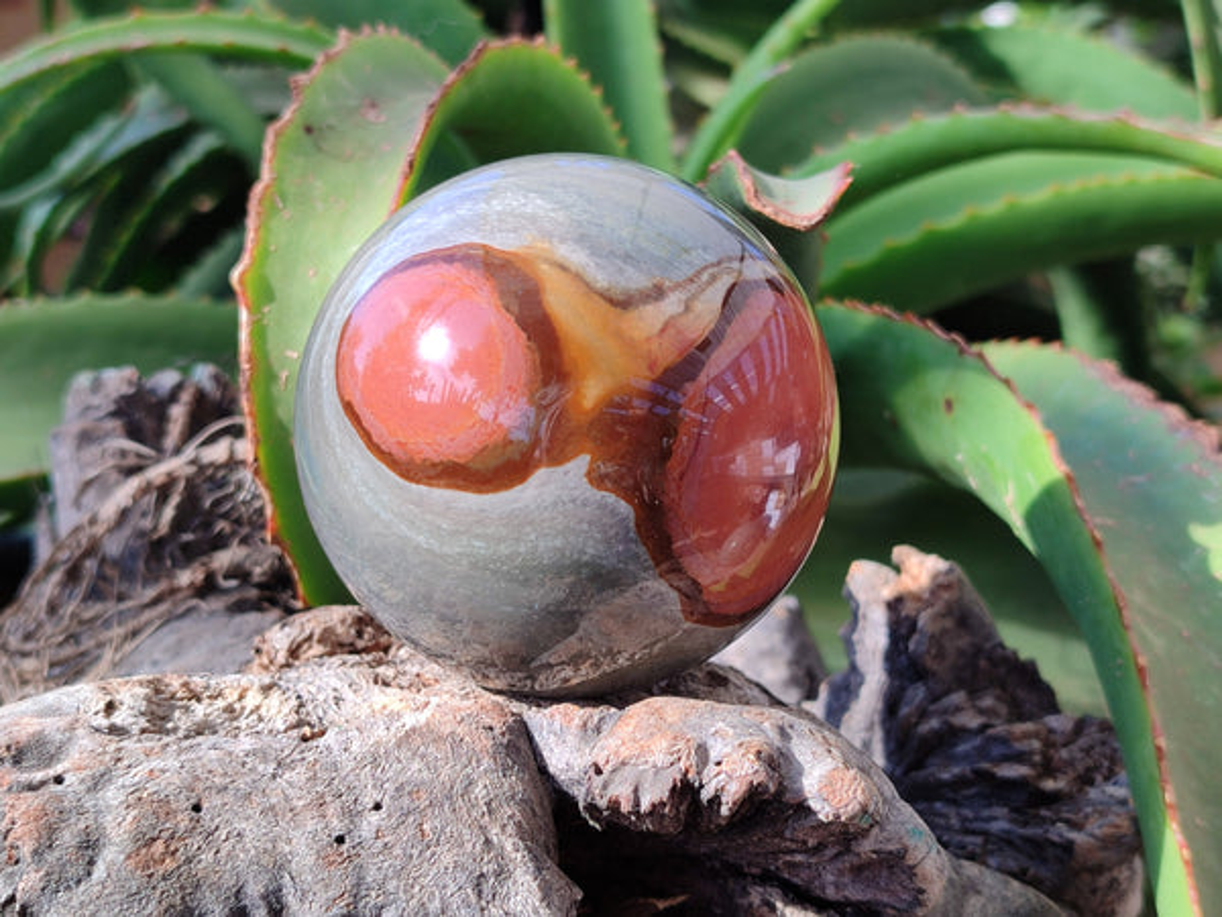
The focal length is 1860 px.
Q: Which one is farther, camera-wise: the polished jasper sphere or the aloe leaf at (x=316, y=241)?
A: aloe leaf
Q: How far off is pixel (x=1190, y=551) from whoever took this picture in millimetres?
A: 298
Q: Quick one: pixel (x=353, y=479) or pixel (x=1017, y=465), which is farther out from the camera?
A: pixel (x=1017, y=465)
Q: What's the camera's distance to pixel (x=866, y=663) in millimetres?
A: 316
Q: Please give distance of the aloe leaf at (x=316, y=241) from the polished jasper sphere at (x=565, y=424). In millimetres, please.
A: 91
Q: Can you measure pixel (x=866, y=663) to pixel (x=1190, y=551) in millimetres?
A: 56
